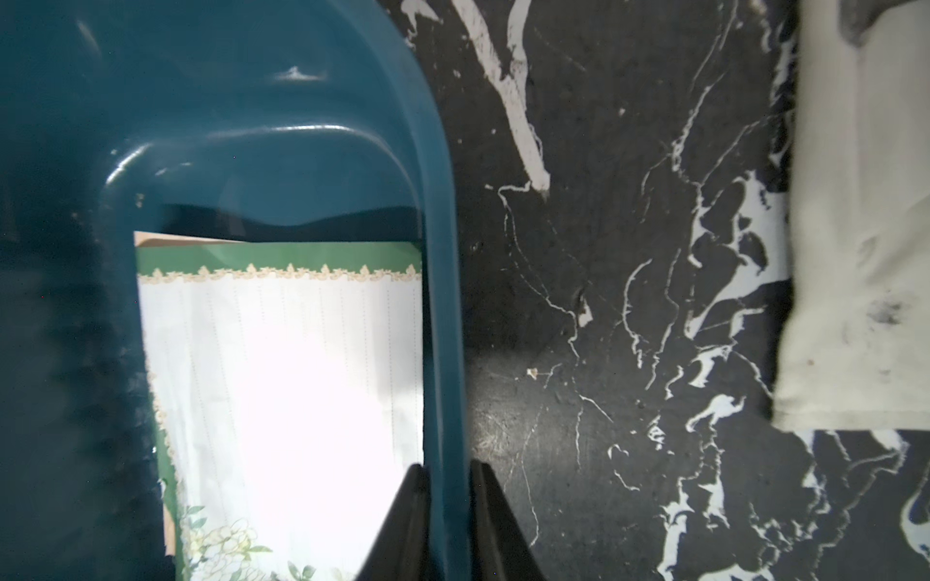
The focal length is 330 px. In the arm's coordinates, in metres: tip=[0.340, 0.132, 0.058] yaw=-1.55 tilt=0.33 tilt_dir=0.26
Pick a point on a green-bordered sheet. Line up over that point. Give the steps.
Green-bordered sheet: at (282, 377)
Going straight down, the gripper lands at: (461, 405)
Error right in the image ≈ -0.068 m
Error up in the image ≈ 0.016 m
Image right, in the arm's axes = (cos(yaw), sin(yaw)) = (cos(-1.55), sin(-1.55)) = (0.021, -1.000)
Image up, in the arm's axes = (-sin(yaw), cos(yaw)) = (1.000, 0.021)
Move = error right * image right + error up * image up = -0.068 * (0.021, -1.000) + 0.016 * (1.000, 0.021) = (0.015, 0.068) m
New position = tip + move = (0.340, 0.132) + (0.015, 0.068) = (0.355, 0.200) m
Distance to move = sqrt(0.015^2 + 0.068^2) = 0.070 m
Already lined up (within 0.02 m)? 0.070 >= 0.02, so no
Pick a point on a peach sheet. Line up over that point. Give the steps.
Peach sheet: at (151, 243)
Going straight down, the gripper lands at: (461, 405)
Error right in the image ≈ -0.112 m
Error up in the image ≈ 0.063 m
Image right, in the arm's axes = (cos(yaw), sin(yaw)) = (cos(-1.55), sin(-1.55)) = (0.021, -1.000)
Image up, in the arm's axes = (-sin(yaw), cos(yaw)) = (1.000, 0.021)
Move = error right * image right + error up * image up = -0.112 * (0.021, -1.000) + 0.063 * (1.000, 0.021) = (0.061, 0.113) m
New position = tip + move = (0.340, 0.132) + (0.061, 0.113) = (0.401, 0.245) m
Distance to move = sqrt(0.061^2 + 0.113^2) = 0.128 m
Already lined up (within 0.02 m)? 0.128 >= 0.02, so no
